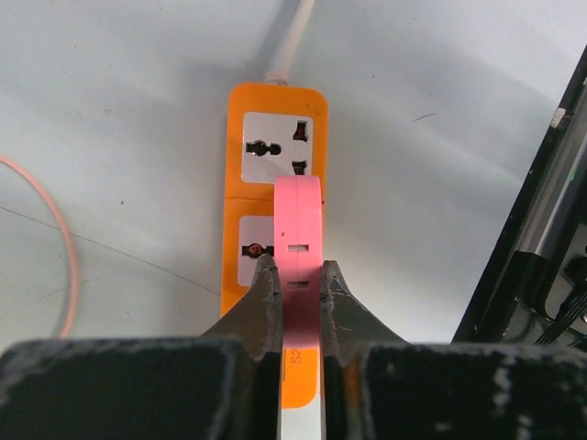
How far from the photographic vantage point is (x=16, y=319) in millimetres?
206

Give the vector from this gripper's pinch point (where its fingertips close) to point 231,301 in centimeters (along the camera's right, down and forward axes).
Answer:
(-3.4, 1.9, 4.0)

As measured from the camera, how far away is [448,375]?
31mm

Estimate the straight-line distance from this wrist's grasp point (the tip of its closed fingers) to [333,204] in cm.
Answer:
8.4

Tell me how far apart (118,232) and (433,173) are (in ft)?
0.594

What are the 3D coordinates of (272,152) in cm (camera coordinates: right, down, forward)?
(-1.0, -3.2, 19.0)

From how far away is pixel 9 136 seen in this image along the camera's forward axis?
0.665 ft

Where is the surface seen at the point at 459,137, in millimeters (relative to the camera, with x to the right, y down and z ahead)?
(102, -50, 236)

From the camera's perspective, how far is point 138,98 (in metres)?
0.211

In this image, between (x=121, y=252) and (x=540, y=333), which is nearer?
(x=121, y=252)

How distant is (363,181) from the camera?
0.229 m

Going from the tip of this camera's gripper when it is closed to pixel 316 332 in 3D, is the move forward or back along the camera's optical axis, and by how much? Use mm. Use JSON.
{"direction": "back", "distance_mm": 28}

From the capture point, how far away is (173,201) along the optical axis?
215 millimetres

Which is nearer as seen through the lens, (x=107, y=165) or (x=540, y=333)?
(x=107, y=165)

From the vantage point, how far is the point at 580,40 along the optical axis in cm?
24.6

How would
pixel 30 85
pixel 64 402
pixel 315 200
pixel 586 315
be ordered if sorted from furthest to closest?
1. pixel 586 315
2. pixel 30 85
3. pixel 315 200
4. pixel 64 402

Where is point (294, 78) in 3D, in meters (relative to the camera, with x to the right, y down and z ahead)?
(0.001, -0.080, 0.221)

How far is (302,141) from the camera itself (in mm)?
192

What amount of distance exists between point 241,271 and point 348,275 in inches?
2.74

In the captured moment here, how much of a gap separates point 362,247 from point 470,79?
123mm

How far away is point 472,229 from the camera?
23.9 cm

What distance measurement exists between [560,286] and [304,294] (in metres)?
0.198

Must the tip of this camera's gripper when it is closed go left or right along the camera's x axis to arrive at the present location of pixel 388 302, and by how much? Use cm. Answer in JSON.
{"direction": "right", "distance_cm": 5.2}

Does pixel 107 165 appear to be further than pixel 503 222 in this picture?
No

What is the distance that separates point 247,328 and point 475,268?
0.199 meters

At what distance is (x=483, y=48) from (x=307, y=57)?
0.111 m

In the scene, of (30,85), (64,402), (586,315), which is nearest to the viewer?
(64,402)
